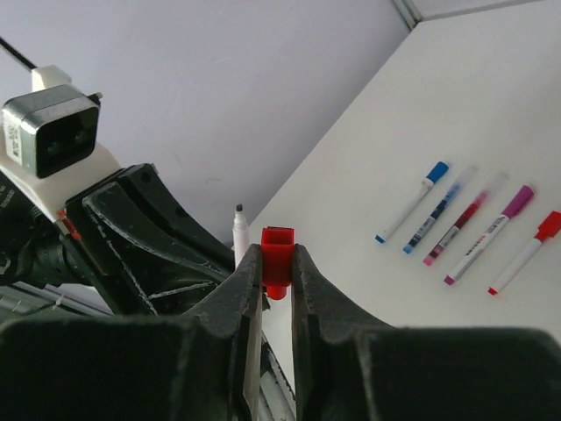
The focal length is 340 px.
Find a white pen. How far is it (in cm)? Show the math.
Pixel: (441, 167)
Endpoints: (378, 240), (445, 163)
Span in pixels = √((445 − 378)² + (240 − 163)²) = 102 px
True span ≈ 14.3 cm
Depth = focal length × true span ÷ span in pixels = 340 × 14.3 ÷ 102 = 47.7 cm
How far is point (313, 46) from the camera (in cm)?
77.4
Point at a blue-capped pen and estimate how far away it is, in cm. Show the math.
Pixel: (466, 174)
Endpoints: (407, 253), (473, 165)
Span in pixels = √((473 − 407)² + (253 − 165)²) = 110 px
True span ≈ 14.8 cm
Depth = focal length × true span ÷ span in pixels = 340 × 14.8 ÷ 110 = 45.7 cm
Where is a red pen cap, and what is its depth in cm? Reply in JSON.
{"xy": [548, 232], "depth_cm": 34.0}
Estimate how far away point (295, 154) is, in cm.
85.4
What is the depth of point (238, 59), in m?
0.73
